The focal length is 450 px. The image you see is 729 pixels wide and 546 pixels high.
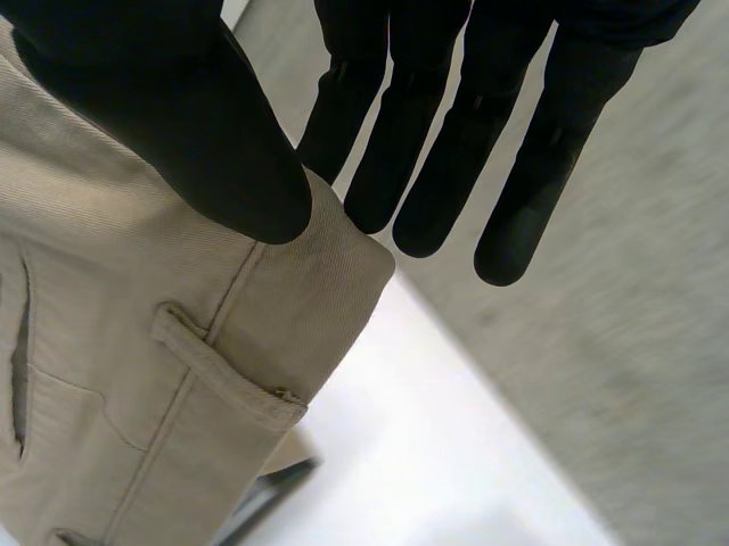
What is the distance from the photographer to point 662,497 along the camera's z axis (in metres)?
0.600

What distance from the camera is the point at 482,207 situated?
0.705 meters

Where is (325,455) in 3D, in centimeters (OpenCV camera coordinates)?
(-3.1, 16.4, 39.4)

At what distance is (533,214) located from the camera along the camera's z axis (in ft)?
0.404

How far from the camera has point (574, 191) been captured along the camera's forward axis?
63.2cm

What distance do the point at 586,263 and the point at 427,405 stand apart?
30.5 cm

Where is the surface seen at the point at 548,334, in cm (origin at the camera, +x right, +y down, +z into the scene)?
(27.9, 9.8, 66.4)

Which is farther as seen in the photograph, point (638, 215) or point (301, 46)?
point (301, 46)

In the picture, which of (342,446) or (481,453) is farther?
(481,453)

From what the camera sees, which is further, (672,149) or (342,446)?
(672,149)

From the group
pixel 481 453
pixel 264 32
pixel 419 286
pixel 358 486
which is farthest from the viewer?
pixel 264 32

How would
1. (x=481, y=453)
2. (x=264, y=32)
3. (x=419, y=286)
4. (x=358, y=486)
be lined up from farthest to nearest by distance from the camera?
(x=264, y=32), (x=419, y=286), (x=481, y=453), (x=358, y=486)

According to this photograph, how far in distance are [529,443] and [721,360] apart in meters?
0.271

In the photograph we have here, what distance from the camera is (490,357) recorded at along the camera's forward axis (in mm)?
714

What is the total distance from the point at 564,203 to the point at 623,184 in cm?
7.7

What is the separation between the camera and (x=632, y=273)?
1.972ft

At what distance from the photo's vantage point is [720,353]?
0.557 meters

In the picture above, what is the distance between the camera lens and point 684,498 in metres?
0.587

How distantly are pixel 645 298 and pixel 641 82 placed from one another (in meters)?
0.284

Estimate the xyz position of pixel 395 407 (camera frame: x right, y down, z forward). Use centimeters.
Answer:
(4.0, 15.7, 50.7)

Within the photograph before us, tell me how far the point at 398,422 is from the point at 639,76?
53.7 cm

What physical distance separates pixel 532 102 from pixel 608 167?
0.145 meters

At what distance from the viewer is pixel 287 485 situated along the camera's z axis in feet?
1.143
